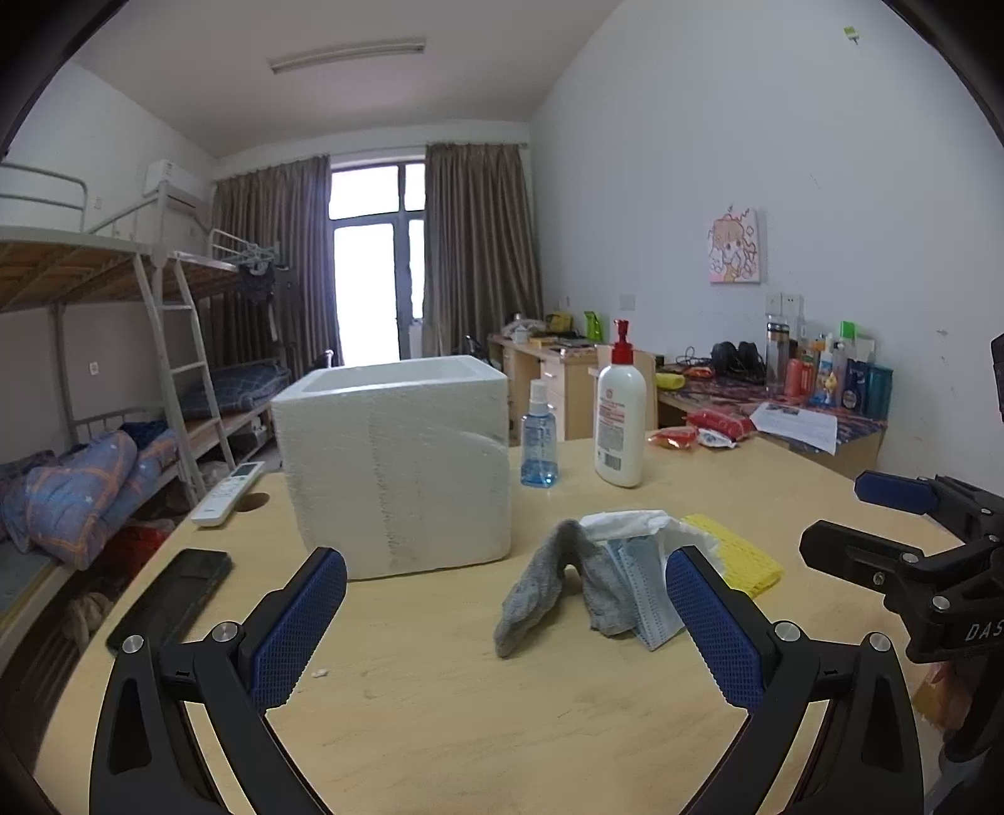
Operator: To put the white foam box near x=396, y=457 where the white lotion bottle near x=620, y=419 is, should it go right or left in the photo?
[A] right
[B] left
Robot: [A] right
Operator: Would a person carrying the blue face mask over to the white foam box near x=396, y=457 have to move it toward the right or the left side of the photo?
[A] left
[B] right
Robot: [A] left
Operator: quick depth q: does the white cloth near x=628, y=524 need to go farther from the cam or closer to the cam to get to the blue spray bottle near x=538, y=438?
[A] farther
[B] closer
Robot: [A] farther
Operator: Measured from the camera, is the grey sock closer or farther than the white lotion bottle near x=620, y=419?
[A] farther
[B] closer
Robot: [B] closer
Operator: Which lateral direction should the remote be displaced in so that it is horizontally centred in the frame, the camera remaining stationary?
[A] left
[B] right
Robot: [B] right
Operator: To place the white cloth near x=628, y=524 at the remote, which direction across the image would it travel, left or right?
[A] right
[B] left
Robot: [B] left
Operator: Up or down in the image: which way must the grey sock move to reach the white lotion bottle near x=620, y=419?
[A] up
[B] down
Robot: [A] up
